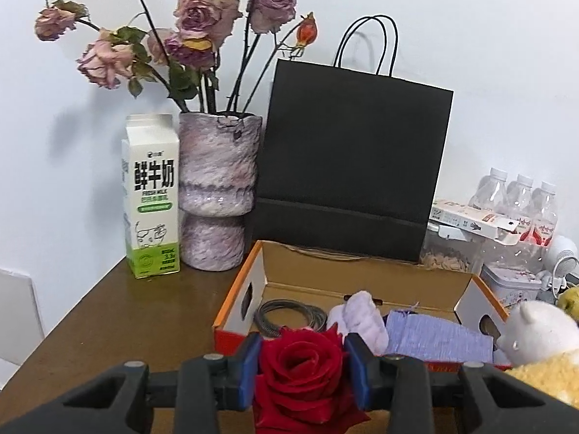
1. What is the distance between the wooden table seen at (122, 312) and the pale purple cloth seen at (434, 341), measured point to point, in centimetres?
37.7 centimetres
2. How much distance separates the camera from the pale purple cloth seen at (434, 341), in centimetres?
37.0 centimetres
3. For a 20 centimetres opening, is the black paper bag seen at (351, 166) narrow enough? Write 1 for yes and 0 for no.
0
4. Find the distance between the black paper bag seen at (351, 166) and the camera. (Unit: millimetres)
499 millimetres
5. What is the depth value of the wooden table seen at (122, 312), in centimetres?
42.0 centimetres
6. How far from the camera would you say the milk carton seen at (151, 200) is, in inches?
18.7 inches
